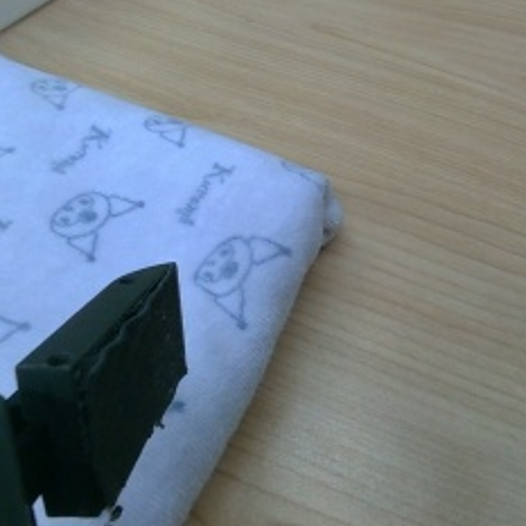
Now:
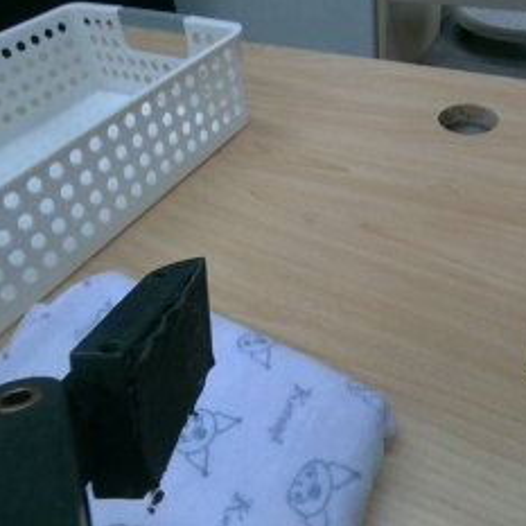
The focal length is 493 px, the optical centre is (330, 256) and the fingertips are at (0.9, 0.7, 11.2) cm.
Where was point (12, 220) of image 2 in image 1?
out of view
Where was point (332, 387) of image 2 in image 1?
[261, 162]
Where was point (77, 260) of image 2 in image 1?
out of view
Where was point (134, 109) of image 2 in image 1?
out of view
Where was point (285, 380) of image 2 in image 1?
[202, 158]
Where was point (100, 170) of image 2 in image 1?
out of view
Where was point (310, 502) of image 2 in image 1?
[224, 280]
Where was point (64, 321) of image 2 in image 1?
out of view
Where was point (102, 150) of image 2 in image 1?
out of view
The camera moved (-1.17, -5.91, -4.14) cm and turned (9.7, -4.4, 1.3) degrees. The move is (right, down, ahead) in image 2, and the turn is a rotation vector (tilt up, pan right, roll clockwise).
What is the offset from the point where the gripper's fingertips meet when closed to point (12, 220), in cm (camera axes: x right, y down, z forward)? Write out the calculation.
Match in image 1: out of view, so can't triangulate
Depth by eye ≈ 26.6 cm
Right of the camera ≈ -17.4 cm
Down from the camera ≈ -2.0 cm
From the fingertips = (right, down, depth) − fingertips = (-17.4, -2.0, 26.6) − (0.9, 0.7, 11.2) = (-18.3, -2.7, 15.4) cm
Is that point where the fingertips would close? no
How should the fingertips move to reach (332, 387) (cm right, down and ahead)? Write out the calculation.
Match in image 1: (261, 162)
Lens distortion: small
With the camera's turn undone = (261, 162) rotated by (-9.7, 4.4, -1.3) degrees = (299, 248)
Disparity in y = 248 − 387 = -139 px
Pixels from centre = 248 − 256 = -8 px
Depth = (focal length × move down − pixels from centre × move ahead) ÷ disparity = (493 × (-5.91) − (-8) × (-4.14)) ÷ (-139) = (-2913.63 − 33.12) ÷ (-139) = -2946.75 ÷ (-139) = 21.2 cm
Right of the camera = (x − centre x) × depth ÷ focal length = (332 − 330) × 21.2 ÷ 493 = 0.1 cm
Down from the camera = (y − centre y) × depth ÷ focal length = (387 − 256) × 21.2 ÷ 493 = 5.6 cm
From the fingertips = (right, down, depth) − fingertips = (0.1, 5.6, 21.2) − (0.9, 0.7, 11.2) = (-0.8, 4.9, 10.0) cm
Is that point where the fingertips would close? no
